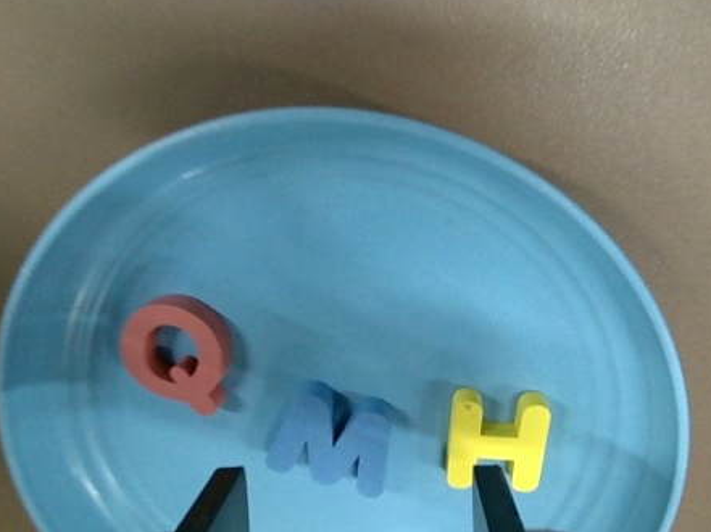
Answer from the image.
For a student exercise: find the displacement, in the gripper frame, from the fingertips to the blue plate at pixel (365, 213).

Go 0.1 cm right, 7.2 cm up and 1.8 cm forward.

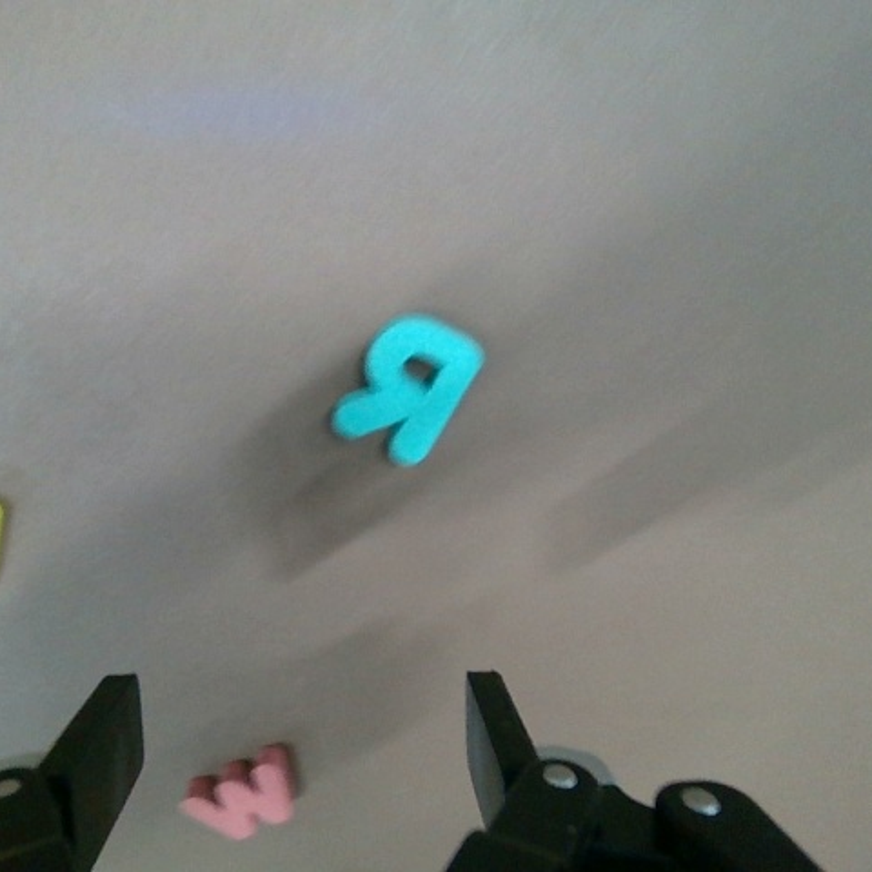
For a student exercise: find the displacement, in the gripper frame, from the fingertips to the teal letter.

Go 2.6 cm right, 7.0 cm up and 1.7 cm forward.

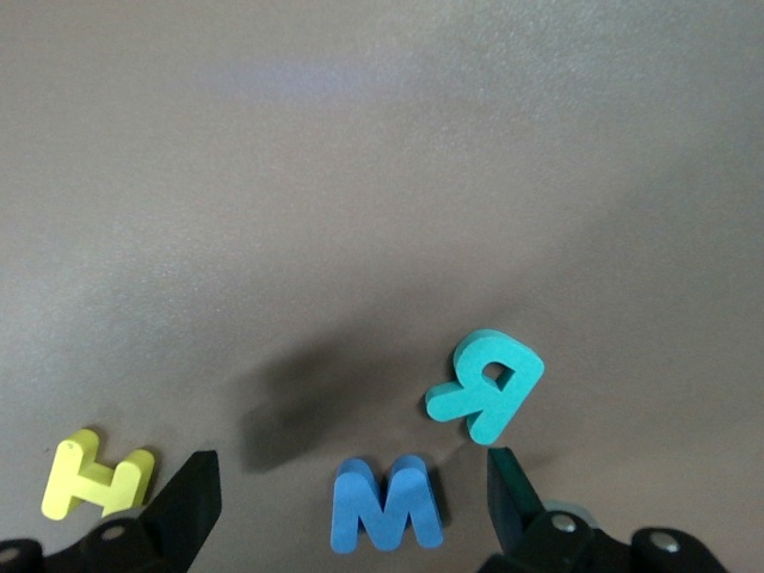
For a student exercise: find the displacement, in the gripper frame, from the fingertips to the teal letter at pixel (486, 384).

Go 4.2 cm right, 3.2 cm up and 1.7 cm back.

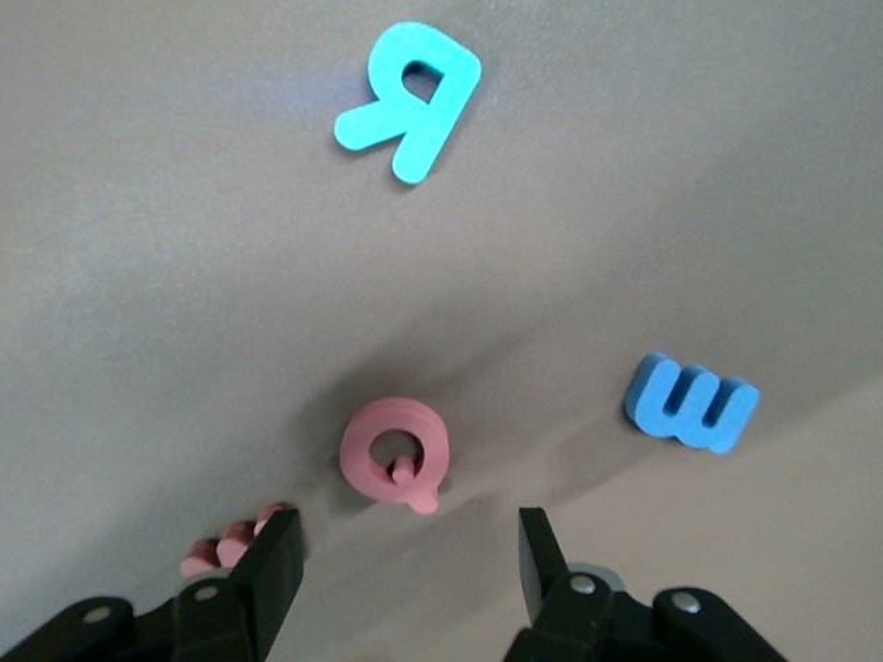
For a student exercise: find the displacement, in the gripper frame, from the fingertips to the teal letter at pixel (410, 97).

Go 0.2 cm right, 12.0 cm up and 2.1 cm back.

